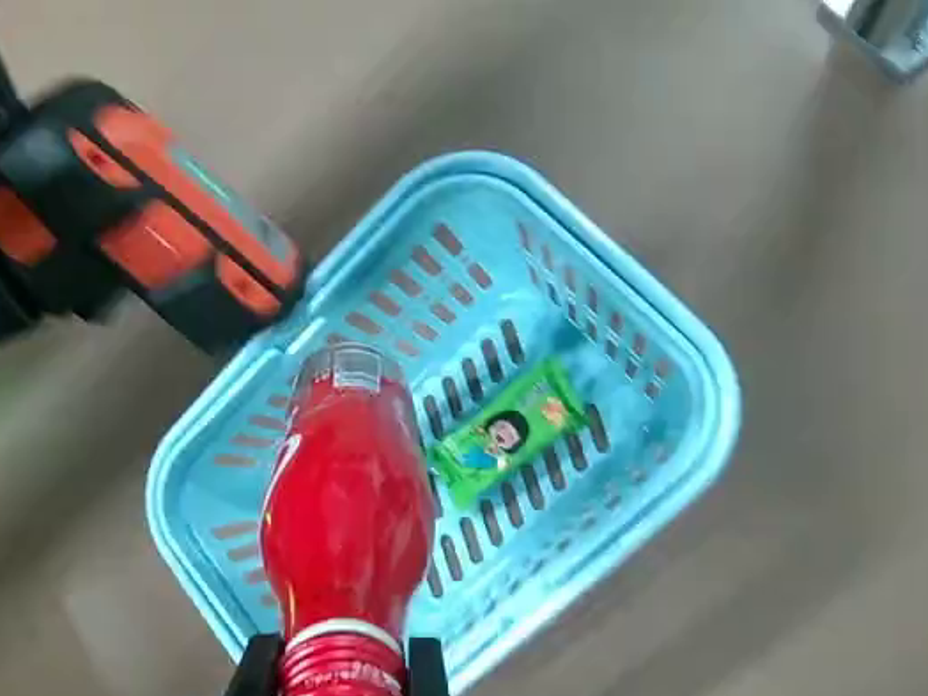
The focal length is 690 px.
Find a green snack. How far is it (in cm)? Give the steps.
Pixel: (535, 408)
Edges: (443, 478), (571, 387)
Span in pixels = √((571 - 443)² + (478 - 387)²) = 157 px
True span ≈ 11.8 cm
Depth = focal length · true span / span in pixels = 690 · 11.8 / 157 = 51.9 cm
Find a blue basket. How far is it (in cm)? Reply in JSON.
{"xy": [473, 275], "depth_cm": 49.3}
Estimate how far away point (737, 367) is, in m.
0.492
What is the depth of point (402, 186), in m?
0.393
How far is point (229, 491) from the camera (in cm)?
49.0
